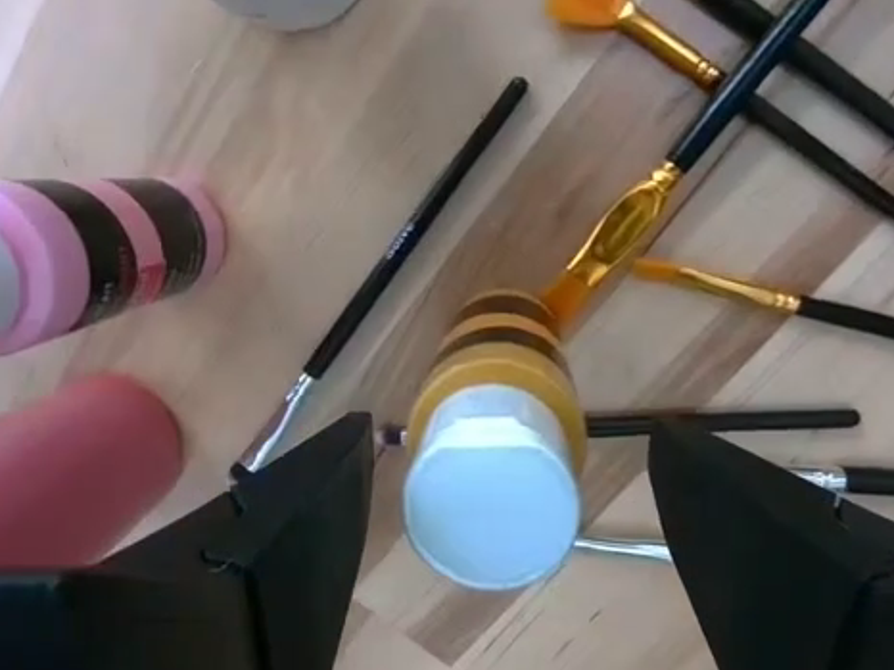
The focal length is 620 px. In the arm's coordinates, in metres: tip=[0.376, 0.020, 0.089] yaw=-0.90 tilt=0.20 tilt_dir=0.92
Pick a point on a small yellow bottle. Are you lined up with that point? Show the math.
Small yellow bottle: pixel (492, 448)
Going straight down, the gripper lands at: (514, 455)
Gap right in the picture ≈ -0.004 m
Gap up in the picture ≈ 0.007 m
Picture right, in the arm's axes = (cos(yaw), sin(yaw)) = (cos(-0.90), sin(-0.90)) = (0.622, -0.783)
Picture up, in the arm's axes = (-sin(yaw), cos(yaw)) = (0.783, 0.622)
Move = gap right · picture right + gap up · picture up = -0.004 · (0.622, -0.783) + 0.007 · (0.783, 0.622) = (0.003, 0.007) m
New position = tip + move = (0.376, 0.020) + (0.003, 0.007) = (0.379, 0.027) m
Length of the move = √(0.003² + 0.007²) = 0.008 m
Lined up (within 0.02 m)? 0.008 < 0.02, so yes
